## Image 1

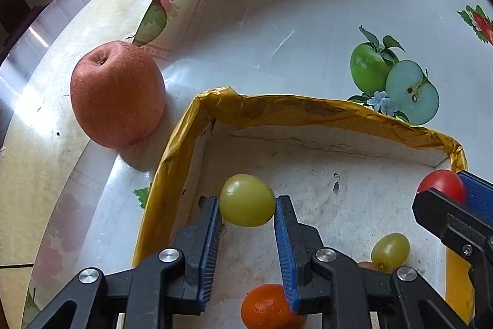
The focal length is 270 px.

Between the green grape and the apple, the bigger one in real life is the apple.
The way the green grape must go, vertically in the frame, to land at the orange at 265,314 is down.
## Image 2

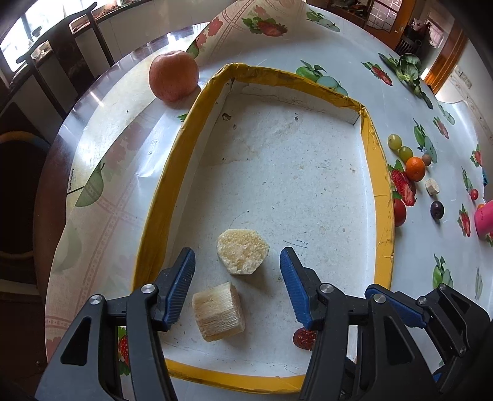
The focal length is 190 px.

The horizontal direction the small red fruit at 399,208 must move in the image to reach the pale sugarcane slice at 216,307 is left.
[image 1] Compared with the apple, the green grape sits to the right in the photo.
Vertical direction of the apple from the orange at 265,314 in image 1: up
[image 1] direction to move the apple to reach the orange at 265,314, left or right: right
